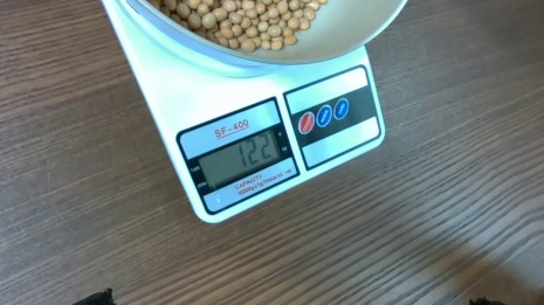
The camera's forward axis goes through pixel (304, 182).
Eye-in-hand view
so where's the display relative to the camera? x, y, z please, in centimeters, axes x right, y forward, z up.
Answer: -4.4, 24.0, 1.2
